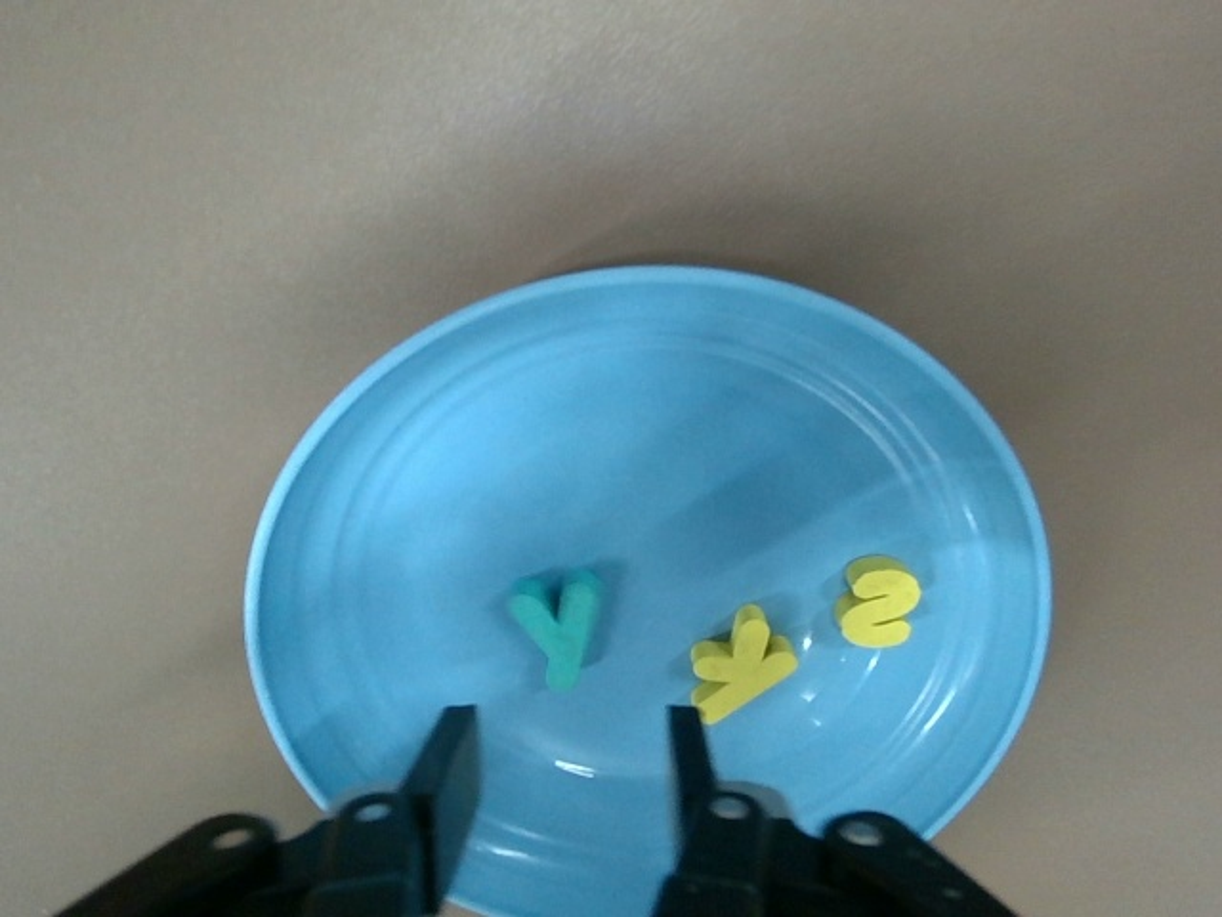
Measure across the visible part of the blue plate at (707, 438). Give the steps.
Real span ~ 18.8 cm
Opposite edges: (256, 689), (1023, 478)
Span in pixels = sqrt((1023 - 256)**2 + (689 - 478)**2) = 795 px
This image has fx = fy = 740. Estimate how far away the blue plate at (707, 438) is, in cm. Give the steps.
Depth = focal length * real span / span in pixels = 740 * 18.8 / 795 = 17.5 cm
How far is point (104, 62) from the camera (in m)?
0.152
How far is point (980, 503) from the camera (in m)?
0.175
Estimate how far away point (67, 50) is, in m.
0.151
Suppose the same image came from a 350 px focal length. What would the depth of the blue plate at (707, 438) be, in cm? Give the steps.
Depth = focal length * real span / span in pixels = 350 * 18.8 / 795 = 8.3 cm
